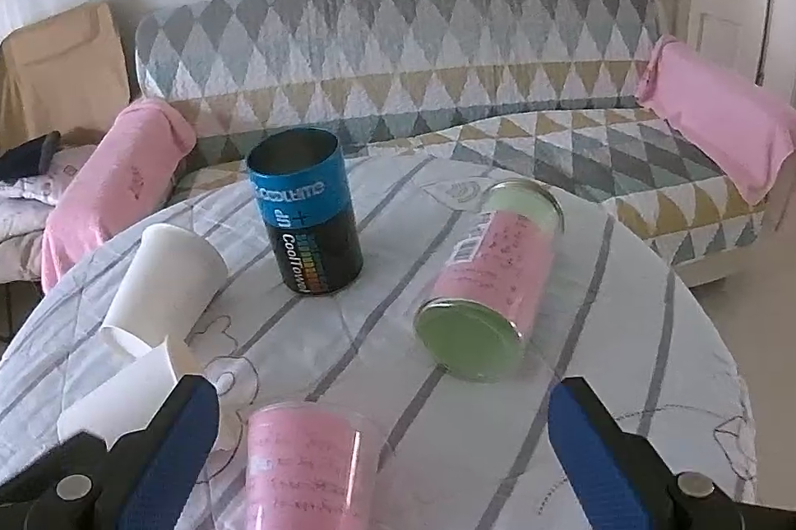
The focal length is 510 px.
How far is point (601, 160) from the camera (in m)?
1.158
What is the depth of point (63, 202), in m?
0.855
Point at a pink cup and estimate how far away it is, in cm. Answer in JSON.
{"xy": [309, 455], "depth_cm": 21.0}
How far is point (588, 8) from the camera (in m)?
1.292
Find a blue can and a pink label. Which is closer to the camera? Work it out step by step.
Blue can: pixel (296, 203), depth ≈ 31.8 cm
Pink label: pixel (497, 269), depth ≈ 27.9 cm
Comparison: 27.9 < 31.8
Closer to the camera: pink label
